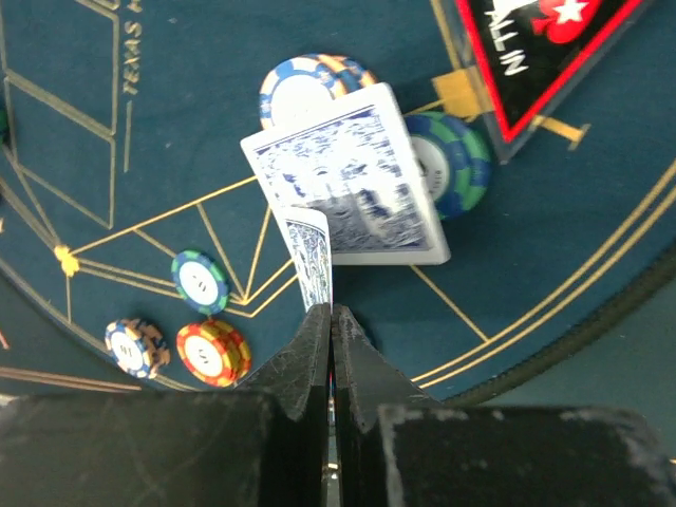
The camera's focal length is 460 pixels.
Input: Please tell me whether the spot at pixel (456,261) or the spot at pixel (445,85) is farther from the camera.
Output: the spot at pixel (456,261)
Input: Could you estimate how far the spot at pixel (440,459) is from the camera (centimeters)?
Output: about 3.1 cm
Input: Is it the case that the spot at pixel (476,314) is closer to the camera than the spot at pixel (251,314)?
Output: yes
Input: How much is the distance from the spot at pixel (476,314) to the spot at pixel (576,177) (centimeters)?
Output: about 6.6 cm
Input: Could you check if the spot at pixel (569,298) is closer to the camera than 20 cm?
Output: yes
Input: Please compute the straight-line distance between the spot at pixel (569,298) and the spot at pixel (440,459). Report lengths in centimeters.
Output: about 15.7 cm
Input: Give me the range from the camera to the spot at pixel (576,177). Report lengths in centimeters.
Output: about 15.0 cm
